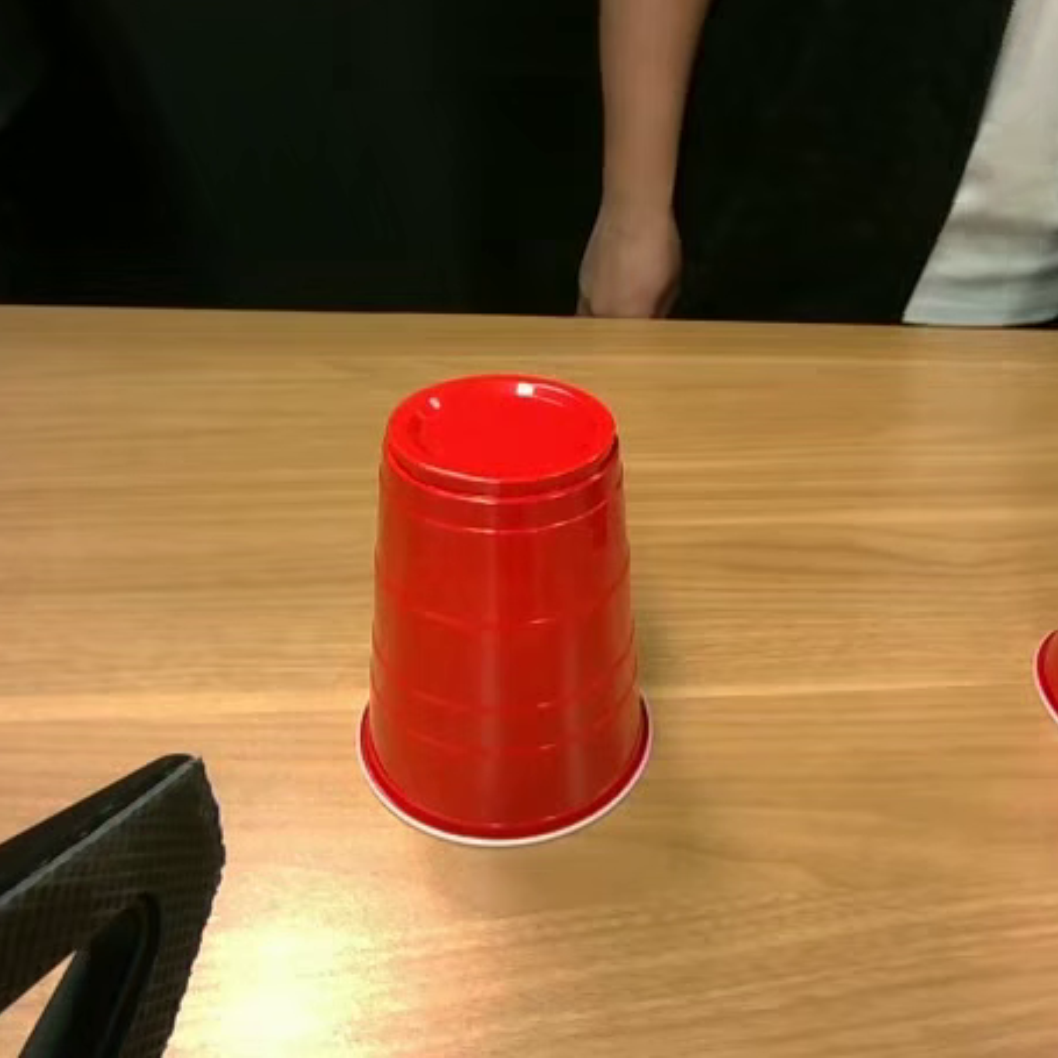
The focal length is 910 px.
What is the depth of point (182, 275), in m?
0.61
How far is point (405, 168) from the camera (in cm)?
60.0
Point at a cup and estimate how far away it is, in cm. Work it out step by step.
Location: (503, 721)
Edge pixels: (505, 375), (505, 842)
Apparent size = 842 - 375 = 467 px
Physical size ≈ 13.6 cm
Distance = focal length × physical size / apparent size = 910 × 13.6 / 467 = 26.5 cm
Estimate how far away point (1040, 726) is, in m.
0.32
